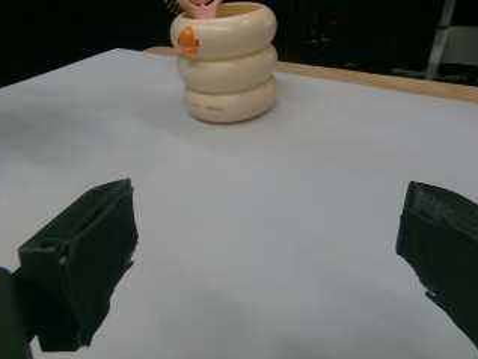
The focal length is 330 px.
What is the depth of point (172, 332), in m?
0.162
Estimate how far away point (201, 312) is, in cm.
16.9
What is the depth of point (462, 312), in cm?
7.2
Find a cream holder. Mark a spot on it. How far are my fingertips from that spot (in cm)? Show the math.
Where the fingertips would meet: pixel (259, 199), depth ≈ 11.2 cm
Cream holder: pixel (228, 59), depth ≈ 29.7 cm
Ahead = object depth - fingertip depth = 29.7 - 11.2 = 18.5 cm
Right of the fingertips ≈ -1.3 cm
Down from the fingertips ≈ -11.6 cm
Straight-line distance = √(ahead² + right² + down²) = √(18.5² + (-1.3)² + (-11.6)²) = 21.9 cm
